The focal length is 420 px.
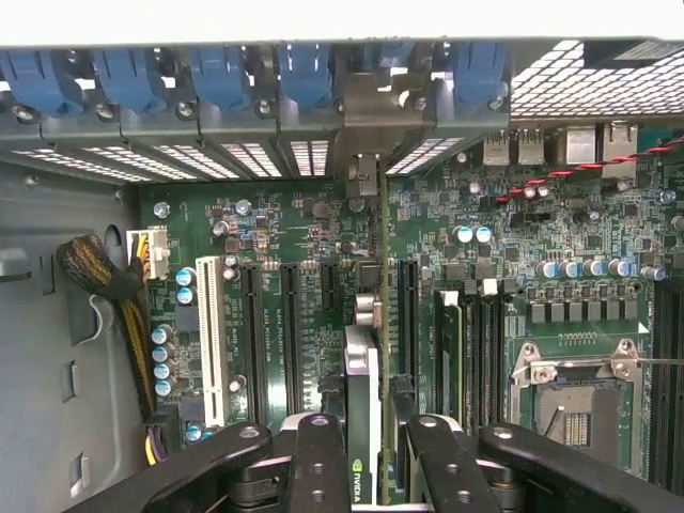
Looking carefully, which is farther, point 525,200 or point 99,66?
point 525,200

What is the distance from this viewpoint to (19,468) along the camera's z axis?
0.135 m

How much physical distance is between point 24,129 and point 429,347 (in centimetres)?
19.4

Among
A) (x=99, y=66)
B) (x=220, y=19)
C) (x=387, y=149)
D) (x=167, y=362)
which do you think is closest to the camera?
(x=220, y=19)

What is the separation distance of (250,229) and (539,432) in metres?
0.194

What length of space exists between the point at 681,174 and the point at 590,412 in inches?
5.53

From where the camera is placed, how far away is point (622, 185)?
21.5 cm

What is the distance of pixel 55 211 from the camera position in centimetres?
15.7

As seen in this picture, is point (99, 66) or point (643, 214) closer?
point (99, 66)

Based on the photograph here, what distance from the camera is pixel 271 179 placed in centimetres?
21.5

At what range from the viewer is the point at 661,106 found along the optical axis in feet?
0.581

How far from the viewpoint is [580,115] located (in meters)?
0.188

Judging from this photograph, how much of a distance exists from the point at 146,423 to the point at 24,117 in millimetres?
153

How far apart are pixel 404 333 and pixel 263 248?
87 millimetres

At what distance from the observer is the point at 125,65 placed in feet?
0.303

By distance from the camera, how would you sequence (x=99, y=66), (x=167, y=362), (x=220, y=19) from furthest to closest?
(x=167, y=362)
(x=99, y=66)
(x=220, y=19)

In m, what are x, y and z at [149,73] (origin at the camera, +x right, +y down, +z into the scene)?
(-0.044, -0.043, 0.095)

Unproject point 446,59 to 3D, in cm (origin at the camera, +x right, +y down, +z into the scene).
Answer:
(2.6, -5.1, 10.4)

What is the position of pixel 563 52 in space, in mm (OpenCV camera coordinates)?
(63, -59, 117)

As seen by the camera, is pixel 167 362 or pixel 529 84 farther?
pixel 167 362

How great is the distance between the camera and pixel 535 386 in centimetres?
23.3

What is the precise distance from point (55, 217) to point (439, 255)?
175 mm

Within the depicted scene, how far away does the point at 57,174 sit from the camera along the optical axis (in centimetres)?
15.8
